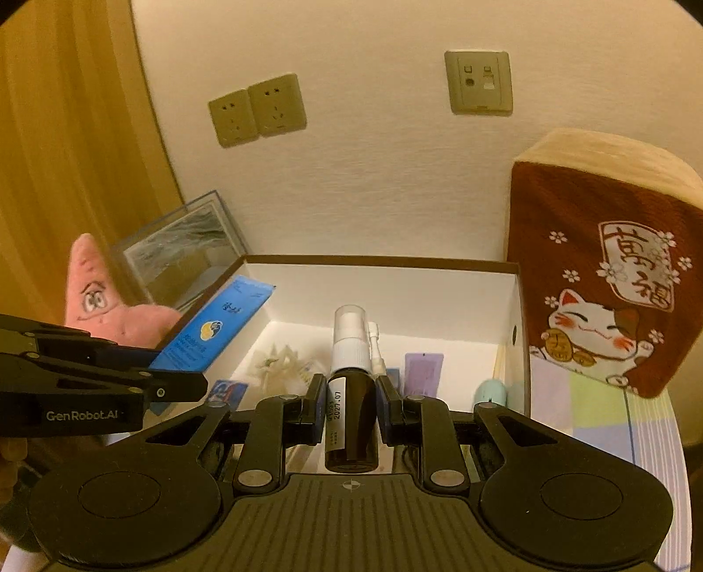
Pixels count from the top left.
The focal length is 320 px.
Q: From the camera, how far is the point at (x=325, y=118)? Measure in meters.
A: Around 0.422 meters
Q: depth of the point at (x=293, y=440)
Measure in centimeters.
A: Around 9.5 centimeters
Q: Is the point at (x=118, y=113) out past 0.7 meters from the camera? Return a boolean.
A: False
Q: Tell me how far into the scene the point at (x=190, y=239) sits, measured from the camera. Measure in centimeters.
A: Around 51.3 centimeters
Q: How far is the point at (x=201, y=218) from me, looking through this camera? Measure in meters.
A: Around 0.522 meters
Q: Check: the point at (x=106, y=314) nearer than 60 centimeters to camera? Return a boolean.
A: True
